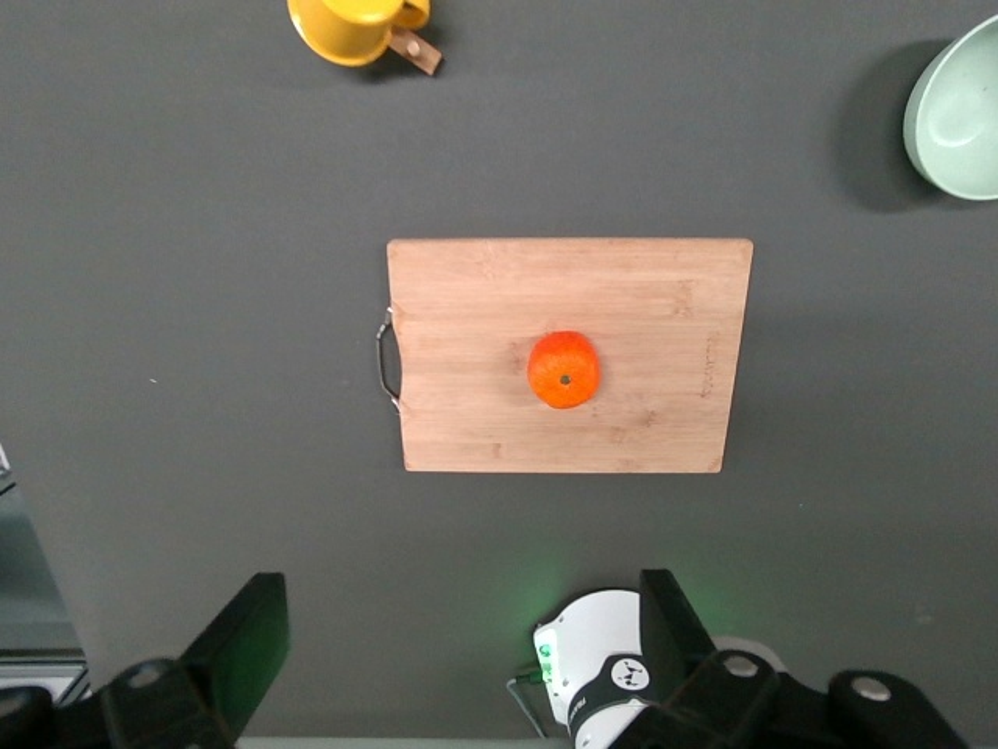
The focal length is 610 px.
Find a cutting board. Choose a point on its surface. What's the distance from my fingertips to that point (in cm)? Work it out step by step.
Where the fingertips would meet: at (465, 609), depth ≈ 16.4 cm
Cutting board: at (657, 303), depth ≈ 56.2 cm
Ahead = object depth − fingertip depth = 56.2 − 16.4 = 39.8 cm
Right of the fingertips ≈ 15.3 cm
Down from the fingertips ≈ -13.4 cm
Total distance = √(ahead² + right² + down²) = √(39.8² + 15.3² + (-13.4)²) = 44.7 cm
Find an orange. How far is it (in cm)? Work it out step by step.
Location: (563, 367)
Edges: (563, 331), (563, 408)
Span in pixels = 408 − 331 = 77 px
Real span ≈ 7.0 cm
Depth = focal length × real span / span in pixels = 610 × 7.0 / 77 = 55.5 cm
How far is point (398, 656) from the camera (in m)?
0.746
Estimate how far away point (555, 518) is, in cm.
66.5
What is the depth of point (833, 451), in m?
0.628
